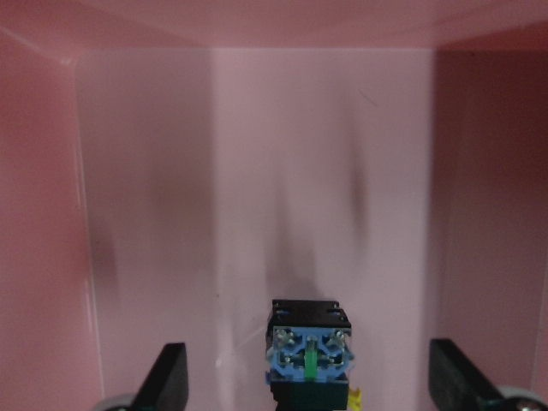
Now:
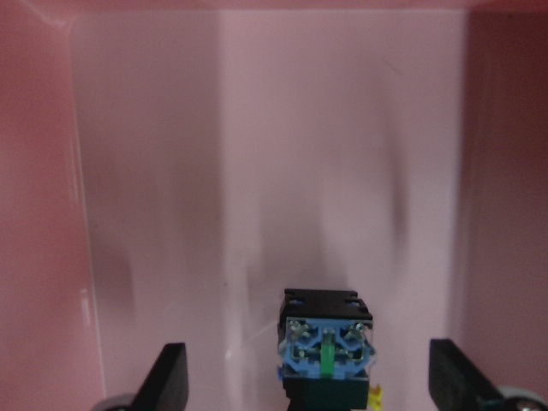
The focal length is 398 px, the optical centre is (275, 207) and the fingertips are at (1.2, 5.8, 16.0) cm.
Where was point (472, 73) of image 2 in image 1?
[440, 104]
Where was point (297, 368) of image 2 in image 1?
[283, 373]
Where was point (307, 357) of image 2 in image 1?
[292, 363]
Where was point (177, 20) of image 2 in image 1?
[174, 57]
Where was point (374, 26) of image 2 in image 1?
[351, 63]
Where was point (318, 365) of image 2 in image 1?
[302, 369]
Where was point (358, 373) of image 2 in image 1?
[338, 377]
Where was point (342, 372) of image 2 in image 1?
[324, 375]
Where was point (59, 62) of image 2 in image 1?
[65, 92]
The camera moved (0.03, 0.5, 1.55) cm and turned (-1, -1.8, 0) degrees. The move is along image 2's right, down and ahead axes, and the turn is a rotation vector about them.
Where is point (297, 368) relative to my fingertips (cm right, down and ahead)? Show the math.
In image 1: (283, 373)
Lens distortion: small
With the camera's turn undone = (283, 373) rotated by (1, 1.8, 0) degrees = (295, 365)
Parallax in y = 365 - 368 = -3 px, too small to triangulate
Depth: about 14.9 cm
Right of the camera = (x - centre x) * depth / focal length = (297 - 275) * 14.9 / 398 = 0.8 cm
Down from the camera = (y - centre y) * depth / focal length = (368 - 207) * 14.9 / 398 = 6.0 cm
From the fingertips = (right, down, depth) - fingertips = (0.8, 6.0, 14.9) - (1.2, 5.8, 16.0) = (-0.4, 0.2, -1.1) cm
Would the fingertips close on that exact spot? yes
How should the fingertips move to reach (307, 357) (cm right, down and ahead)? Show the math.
In image 1: (292, 363)
Lens distortion: small
With the camera's turn undone = (292, 363) rotated by (1, 1.8, 0) degrees = (304, 355)
Parallax in x = 304 - 307 = -3 px, too small to triangulate
Depth: about 15.0 cm
Right of the camera = (x - centre x) * depth / focal length = (307 - 275) * 15.0 / 398 = 1.2 cm
Down from the camera = (y - centre y) * depth / focal length = (357 - 207) * 15.0 / 398 = 5.7 cm
From the fingertips = (right, down, depth) - fingertips = (1.2, 5.7, 15.0) - (1.2, 5.8, 16.0) = (0.0, -0.1, -1.0) cm
Would the fingertips close on that exact spot? yes
